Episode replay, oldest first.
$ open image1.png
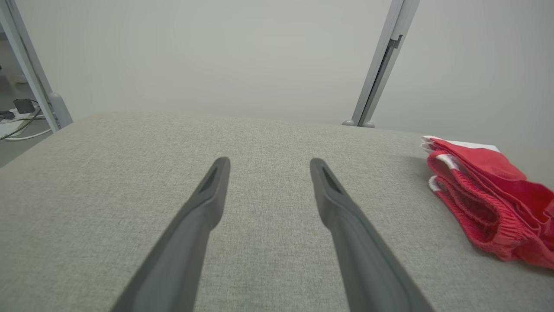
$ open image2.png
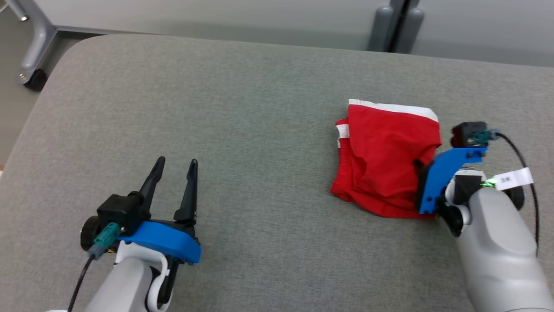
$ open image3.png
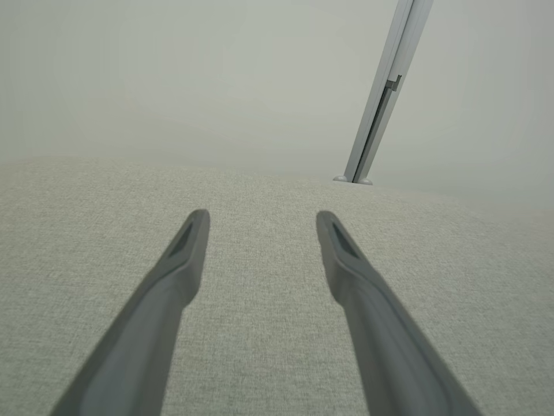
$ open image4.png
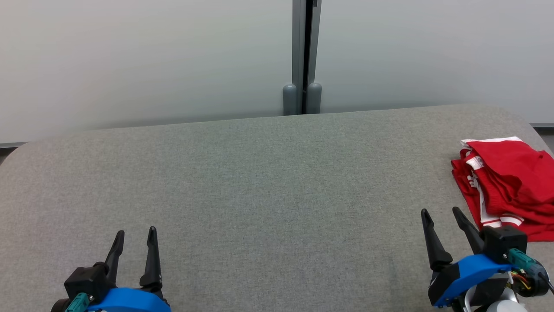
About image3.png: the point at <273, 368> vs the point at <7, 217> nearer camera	point at <273, 368>
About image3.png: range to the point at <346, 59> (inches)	24.0
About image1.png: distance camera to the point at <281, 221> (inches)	7.9
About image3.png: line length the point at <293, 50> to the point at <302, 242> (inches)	19.0
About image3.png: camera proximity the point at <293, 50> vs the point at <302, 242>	point at <302, 242>
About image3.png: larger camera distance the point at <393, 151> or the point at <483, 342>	point at <393, 151>
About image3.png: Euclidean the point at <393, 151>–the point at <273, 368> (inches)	26.5
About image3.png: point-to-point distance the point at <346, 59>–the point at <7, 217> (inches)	25.1
